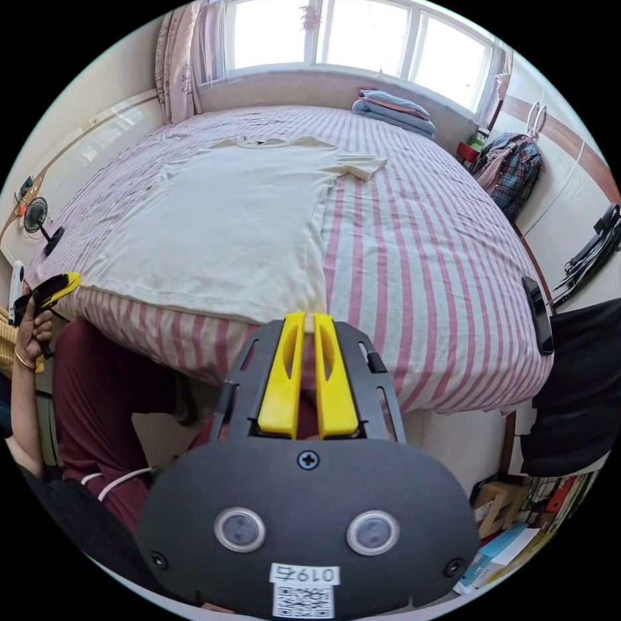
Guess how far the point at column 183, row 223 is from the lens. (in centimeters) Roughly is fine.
33 cm
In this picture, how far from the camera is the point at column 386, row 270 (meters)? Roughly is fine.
0.29 m
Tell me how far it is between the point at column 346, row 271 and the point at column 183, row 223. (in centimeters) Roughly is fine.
37 cm
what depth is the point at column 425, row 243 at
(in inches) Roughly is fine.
13 in
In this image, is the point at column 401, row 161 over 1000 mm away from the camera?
no
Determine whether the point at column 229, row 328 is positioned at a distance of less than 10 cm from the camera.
no
